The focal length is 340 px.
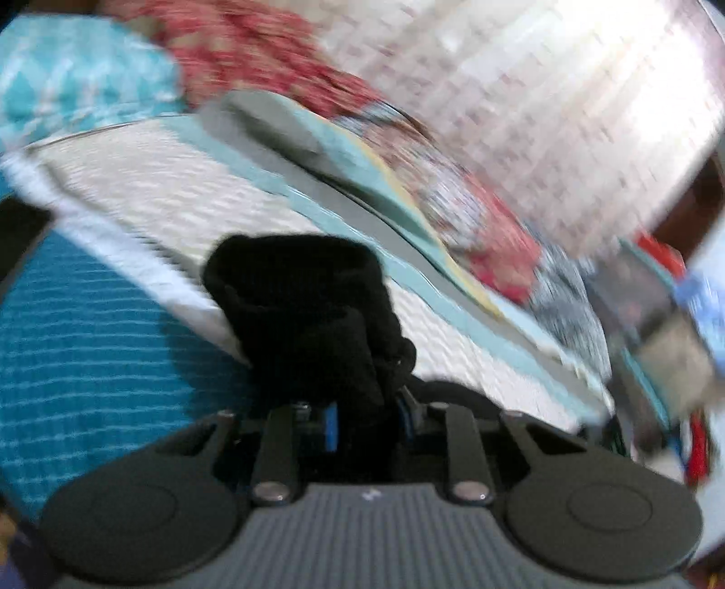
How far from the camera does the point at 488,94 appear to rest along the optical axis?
1.08 meters

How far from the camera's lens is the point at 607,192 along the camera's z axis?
126.5 cm

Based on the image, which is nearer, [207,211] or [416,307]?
[207,211]

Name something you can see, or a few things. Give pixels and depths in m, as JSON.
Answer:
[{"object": "bed", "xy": [181, 190], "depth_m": 0.339}]

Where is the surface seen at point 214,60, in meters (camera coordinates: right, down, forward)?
(-0.332, -0.529, 0.506)

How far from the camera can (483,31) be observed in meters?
0.92

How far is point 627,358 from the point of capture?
101.1cm

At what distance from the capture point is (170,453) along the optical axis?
6.8 centimetres

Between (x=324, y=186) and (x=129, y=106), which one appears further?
(x=324, y=186)

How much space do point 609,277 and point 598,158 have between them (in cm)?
57.1

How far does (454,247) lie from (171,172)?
58.4 cm

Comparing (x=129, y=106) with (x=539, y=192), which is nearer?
(x=129, y=106)

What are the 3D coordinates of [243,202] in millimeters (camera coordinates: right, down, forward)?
(-169, -143, 408)

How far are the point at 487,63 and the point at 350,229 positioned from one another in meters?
1.06

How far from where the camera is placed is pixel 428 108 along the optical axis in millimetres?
1134

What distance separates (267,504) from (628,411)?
1306 mm

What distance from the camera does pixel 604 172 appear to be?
121.2 cm

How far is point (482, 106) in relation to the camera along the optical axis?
1.12m
